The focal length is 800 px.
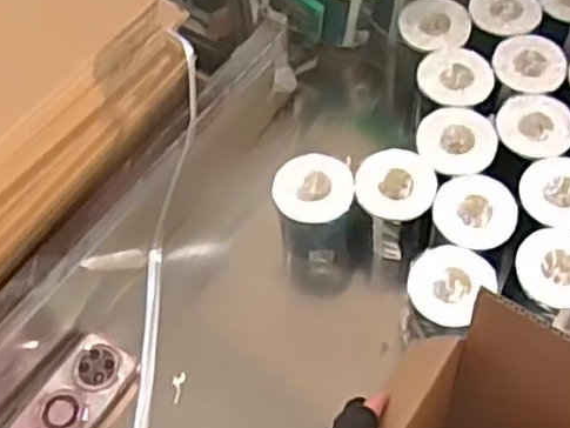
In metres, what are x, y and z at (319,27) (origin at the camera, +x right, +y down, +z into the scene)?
(0.049, -0.266, 1.140)

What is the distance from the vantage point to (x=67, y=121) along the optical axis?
2.828 ft

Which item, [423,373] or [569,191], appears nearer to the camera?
[423,373]

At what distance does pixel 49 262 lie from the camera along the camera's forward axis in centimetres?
89.7

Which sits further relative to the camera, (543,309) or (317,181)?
(317,181)

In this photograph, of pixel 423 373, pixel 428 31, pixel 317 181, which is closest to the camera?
pixel 423 373

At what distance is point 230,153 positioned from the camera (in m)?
1.107

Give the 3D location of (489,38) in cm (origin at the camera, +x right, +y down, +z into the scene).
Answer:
(27.7, -23.7, 106.8)

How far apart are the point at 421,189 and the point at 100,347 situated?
1.408ft

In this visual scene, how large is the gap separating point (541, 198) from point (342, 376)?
362mm

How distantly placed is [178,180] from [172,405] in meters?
0.277

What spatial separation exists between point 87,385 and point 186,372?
11.7 cm

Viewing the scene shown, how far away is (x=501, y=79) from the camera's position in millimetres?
1019

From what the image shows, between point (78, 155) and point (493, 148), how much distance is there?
0.506m

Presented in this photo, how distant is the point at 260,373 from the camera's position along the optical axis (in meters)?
1.019

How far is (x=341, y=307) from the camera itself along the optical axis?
109.9 centimetres

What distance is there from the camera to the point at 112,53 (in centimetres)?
85.0

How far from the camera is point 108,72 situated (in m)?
0.864

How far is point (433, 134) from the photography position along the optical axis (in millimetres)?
977

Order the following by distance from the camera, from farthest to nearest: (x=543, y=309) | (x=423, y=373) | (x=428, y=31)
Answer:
(x=428, y=31)
(x=543, y=309)
(x=423, y=373)

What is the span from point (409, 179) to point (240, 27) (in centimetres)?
36.3

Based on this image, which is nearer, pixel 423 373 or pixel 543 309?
pixel 423 373

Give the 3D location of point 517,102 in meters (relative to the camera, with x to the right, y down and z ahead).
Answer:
(0.295, -0.141, 0.999)
